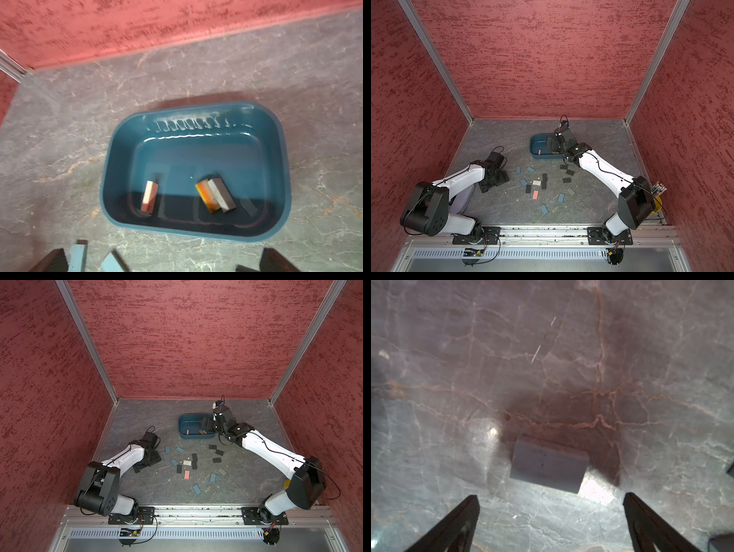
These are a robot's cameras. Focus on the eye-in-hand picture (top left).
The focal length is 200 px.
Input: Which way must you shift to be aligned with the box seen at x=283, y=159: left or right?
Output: right
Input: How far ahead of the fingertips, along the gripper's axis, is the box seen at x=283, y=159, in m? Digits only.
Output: 0.133
